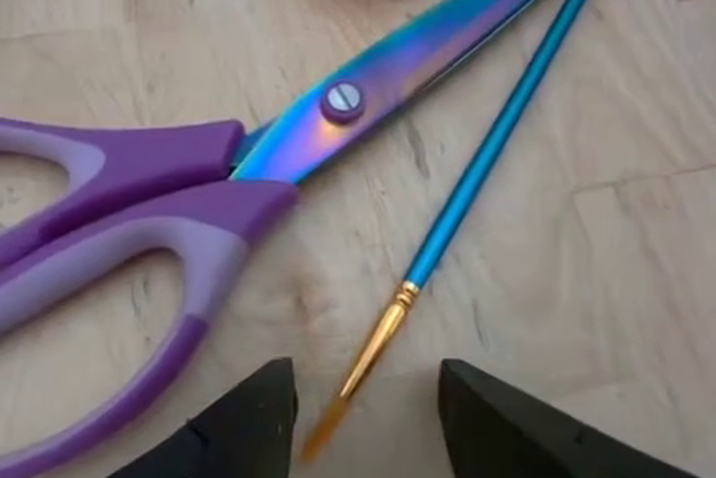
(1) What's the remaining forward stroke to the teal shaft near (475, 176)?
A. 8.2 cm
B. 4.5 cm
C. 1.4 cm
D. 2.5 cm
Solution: C. 1.4 cm
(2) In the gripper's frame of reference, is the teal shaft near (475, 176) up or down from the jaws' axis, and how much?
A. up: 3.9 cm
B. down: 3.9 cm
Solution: A. up: 3.9 cm
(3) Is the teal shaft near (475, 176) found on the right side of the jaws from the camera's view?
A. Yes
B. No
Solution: A. Yes
